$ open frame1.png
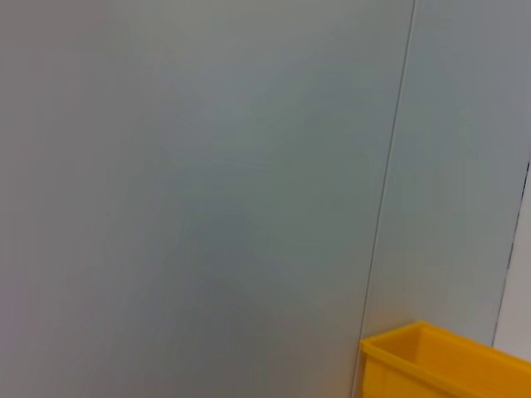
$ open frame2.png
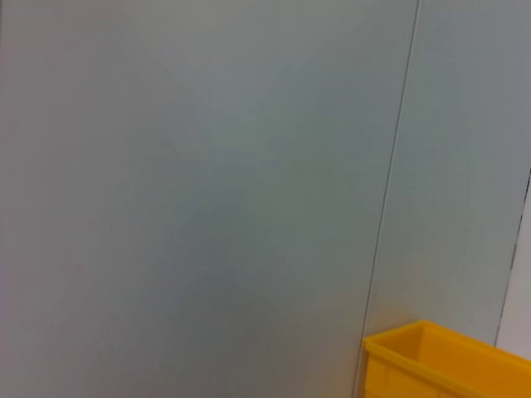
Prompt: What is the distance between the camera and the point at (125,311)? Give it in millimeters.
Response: 374

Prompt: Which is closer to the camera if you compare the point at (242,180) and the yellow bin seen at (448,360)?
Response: point at (242,180)

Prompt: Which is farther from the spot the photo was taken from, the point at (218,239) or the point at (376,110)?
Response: point at (376,110)

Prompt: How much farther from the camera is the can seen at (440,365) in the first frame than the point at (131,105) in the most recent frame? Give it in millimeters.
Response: 300

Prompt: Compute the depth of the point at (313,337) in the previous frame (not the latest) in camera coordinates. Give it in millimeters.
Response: 527

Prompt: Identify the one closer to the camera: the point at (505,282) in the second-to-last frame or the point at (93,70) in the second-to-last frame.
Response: point at (93,70) in the second-to-last frame

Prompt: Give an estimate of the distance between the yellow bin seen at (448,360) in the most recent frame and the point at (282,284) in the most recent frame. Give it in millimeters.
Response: 296

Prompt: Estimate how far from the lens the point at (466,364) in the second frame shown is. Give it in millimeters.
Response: 629

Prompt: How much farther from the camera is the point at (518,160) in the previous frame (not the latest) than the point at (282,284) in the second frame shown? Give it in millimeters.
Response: 317

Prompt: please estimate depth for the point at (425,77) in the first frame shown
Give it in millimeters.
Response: 575

